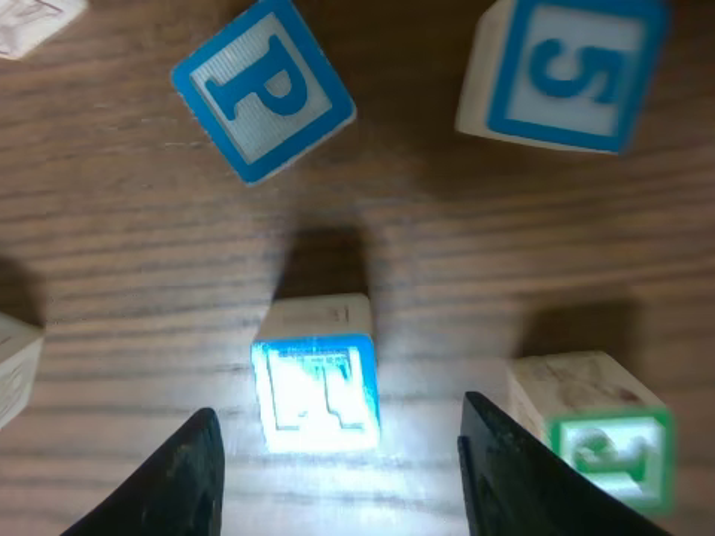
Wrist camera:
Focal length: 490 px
Is pixel <714, 273> farther from the camera than pixel <507, 90>? Reply YES or NO.

YES.

Say the depth of pixel <688, 192>. Roughly is fine.

About 14 centimetres.

Estimate the camera's range to pixel <675, 231>. Roughly is fine.

About 14 centimetres.

Please compute the straight-line distance between pixel <37, 429> and pixel <688, 192>. Roughly is fine.

About 21 centimetres.

